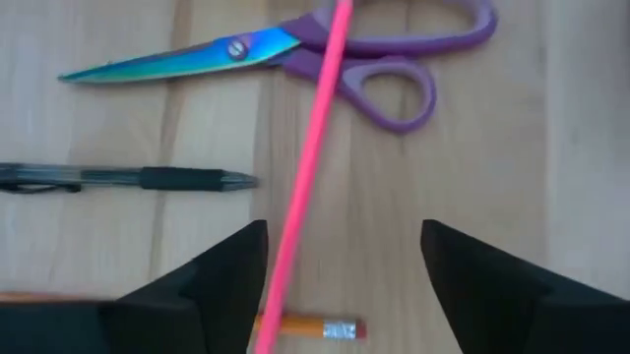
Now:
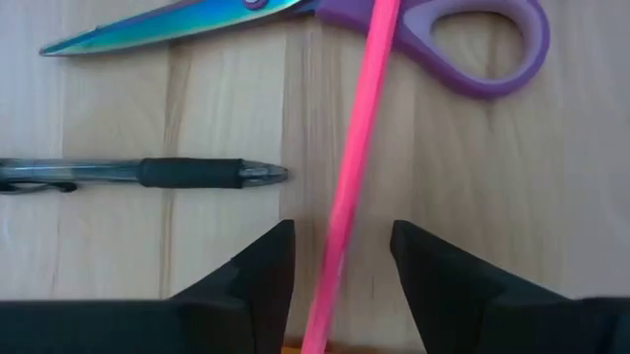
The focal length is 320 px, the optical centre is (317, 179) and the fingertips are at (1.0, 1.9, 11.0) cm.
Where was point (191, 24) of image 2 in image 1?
[185, 67]
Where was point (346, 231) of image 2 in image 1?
[298, 227]
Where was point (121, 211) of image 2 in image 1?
[120, 208]
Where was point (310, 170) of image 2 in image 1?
[275, 179]
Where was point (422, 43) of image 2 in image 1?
[355, 93]
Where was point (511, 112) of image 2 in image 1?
[415, 142]
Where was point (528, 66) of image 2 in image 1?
[423, 112]
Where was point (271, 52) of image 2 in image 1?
[247, 92]
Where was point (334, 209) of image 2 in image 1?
[290, 210]
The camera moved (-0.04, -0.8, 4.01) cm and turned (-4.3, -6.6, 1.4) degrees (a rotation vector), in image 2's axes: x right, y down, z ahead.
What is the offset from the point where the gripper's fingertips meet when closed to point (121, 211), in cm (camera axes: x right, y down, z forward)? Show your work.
In image 1: (120, 208)
Lens distortion: small
Without the rotation = (120, 208) rotated by (4.3, 6.6, -1.4) degrees = (169, 187)
Parallax in x = 169 - 121 = 48 px
Pixels from centre = 169 - 317 = -148 px
Depth = (focal length * move right - pixels from centre * move ahead) / parallax = (320 * (-0.04) - (-148) * 4.01) / 48 = (-12.8 - (-593.48)) / 48 = 580.68 / 48 = 12.1 cm
Right of the camera = (x - centre x) * depth / focal length = (121 - 317) * 12.1 / 320 = -7.4 cm
Down from the camera = (y - centre y) * depth / focal length = (211 - 179) * 12.1 / 320 = 1.2 cm
From the fingertips = (right, down, depth) - fingertips = (-7.4, 1.2, 12.1) - (1.0, 1.9, 11.0) = (-8.4, -0.7, 1.1) cm
Between the fingers? no
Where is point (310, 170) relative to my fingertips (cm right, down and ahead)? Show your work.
In image 1: (275, 179)
Lens distortion: small
Without the rotation = (275, 179) rotated by (4.3, 6.6, -1.4) degrees = (312, 156)
Parallax in y = 156 - 170 = -14 px
Pixels from centre = 156 - 179 = -23 px
Depth = (focal length * move down - pixels from centre * move ahead) / parallax = (320 * (-0.8) - (-23) * 4.01) / (-14) = (-256 - (-92.23)) / (-14) = -163.77 / (-14) = 11.7 cm
Right of the camera = (x - centre x) * depth / focal length = (310 - 317) * 11.7 / 320 = -0.3 cm
Down from the camera = (y - centre y) * depth / focal length = (170 - 179) * 11.7 / 320 = -0.3 cm
From the fingertips = (right, down, depth) - fingertips = (-0.3, -0.3, 11.7) - (1.0, 1.9, 11.0) = (-1.3, -2.2, 0.7) cm
Between the fingers? no
